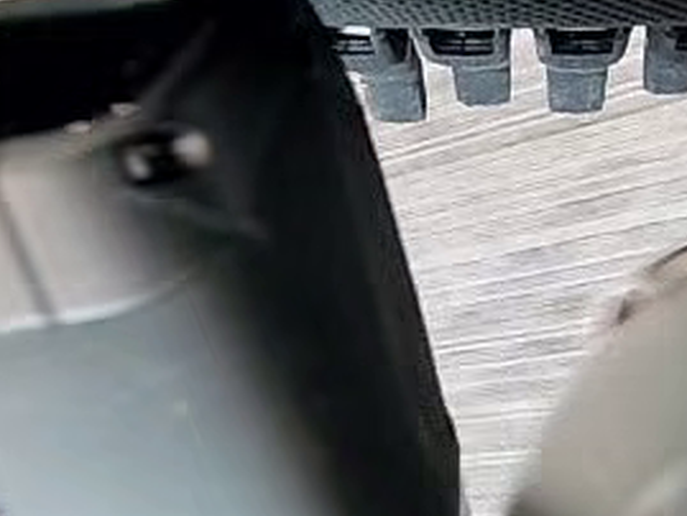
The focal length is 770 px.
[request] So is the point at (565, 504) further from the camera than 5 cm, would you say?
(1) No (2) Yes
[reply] 2
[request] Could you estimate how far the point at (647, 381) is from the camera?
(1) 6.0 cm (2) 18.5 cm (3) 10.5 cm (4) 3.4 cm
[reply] 3
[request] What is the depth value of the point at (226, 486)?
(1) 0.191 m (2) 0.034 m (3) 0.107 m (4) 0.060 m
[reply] 4
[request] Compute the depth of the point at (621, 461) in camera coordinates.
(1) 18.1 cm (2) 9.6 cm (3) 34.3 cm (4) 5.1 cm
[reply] 2
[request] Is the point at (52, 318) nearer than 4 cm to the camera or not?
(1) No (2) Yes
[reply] 1
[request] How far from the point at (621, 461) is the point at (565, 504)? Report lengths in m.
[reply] 0.012 m
